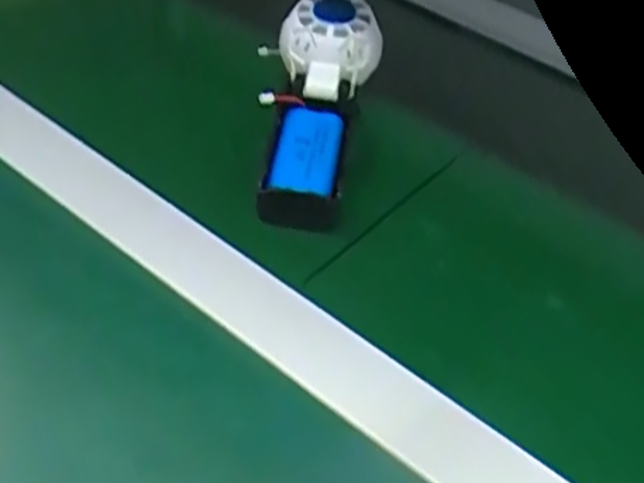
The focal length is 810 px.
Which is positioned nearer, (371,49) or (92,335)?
(92,335)

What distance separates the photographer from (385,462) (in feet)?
1.034

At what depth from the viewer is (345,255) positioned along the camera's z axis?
0.451m

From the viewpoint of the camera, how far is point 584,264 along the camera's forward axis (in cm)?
51.7

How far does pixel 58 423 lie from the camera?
0.364m

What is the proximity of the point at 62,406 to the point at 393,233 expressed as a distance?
20.1cm

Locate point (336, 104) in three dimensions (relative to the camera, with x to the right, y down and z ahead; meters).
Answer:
(0.009, -0.083, 0.489)

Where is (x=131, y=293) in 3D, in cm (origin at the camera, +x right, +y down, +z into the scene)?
(-8.5, 2.3, 35.8)

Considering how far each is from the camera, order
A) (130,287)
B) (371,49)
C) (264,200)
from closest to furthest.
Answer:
1. (130,287)
2. (264,200)
3. (371,49)

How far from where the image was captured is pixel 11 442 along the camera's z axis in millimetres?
366

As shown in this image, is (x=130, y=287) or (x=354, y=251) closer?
(x=130, y=287)

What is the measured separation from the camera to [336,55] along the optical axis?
499mm

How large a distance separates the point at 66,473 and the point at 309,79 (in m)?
0.268

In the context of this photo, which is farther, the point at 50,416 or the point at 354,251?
the point at 354,251

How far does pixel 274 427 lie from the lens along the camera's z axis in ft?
1.106

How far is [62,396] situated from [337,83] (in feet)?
0.813

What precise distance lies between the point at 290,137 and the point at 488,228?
13.3cm

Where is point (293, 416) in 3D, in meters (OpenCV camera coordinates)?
(-0.012, 0.072, 0.333)

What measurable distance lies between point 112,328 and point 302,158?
6.01 inches

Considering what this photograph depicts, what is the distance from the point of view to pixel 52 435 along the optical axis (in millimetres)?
361

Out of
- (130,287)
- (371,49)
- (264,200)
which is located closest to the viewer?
(130,287)

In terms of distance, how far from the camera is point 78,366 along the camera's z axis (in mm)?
364

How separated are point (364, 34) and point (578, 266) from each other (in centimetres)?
20.1
